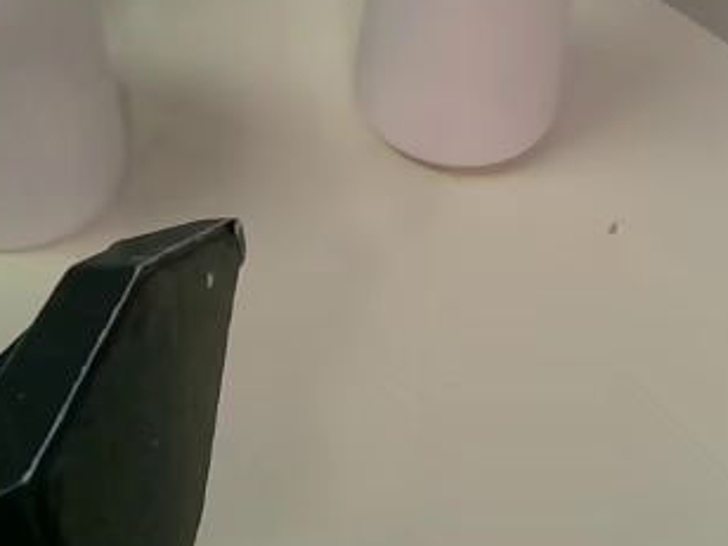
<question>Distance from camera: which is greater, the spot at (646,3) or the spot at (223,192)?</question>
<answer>the spot at (646,3)</answer>
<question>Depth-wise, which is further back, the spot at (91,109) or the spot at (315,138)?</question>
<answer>the spot at (315,138)</answer>
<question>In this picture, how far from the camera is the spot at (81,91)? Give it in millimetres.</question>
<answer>294 mm</answer>
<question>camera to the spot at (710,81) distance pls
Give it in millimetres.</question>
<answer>391 mm</answer>
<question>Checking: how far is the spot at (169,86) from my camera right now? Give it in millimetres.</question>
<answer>370 mm</answer>
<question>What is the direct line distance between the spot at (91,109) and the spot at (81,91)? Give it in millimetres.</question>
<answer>10 mm</answer>
